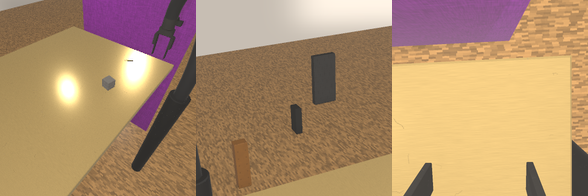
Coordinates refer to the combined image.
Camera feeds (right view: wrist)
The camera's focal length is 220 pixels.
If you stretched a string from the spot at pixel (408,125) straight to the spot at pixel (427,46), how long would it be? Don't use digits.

Ninety-four centimetres

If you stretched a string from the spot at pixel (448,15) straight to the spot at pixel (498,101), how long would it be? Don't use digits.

Forty-one centimetres

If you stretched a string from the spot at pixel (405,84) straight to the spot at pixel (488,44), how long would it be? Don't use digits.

Ninety centimetres

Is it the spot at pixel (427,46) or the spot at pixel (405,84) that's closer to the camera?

The spot at pixel (405,84)

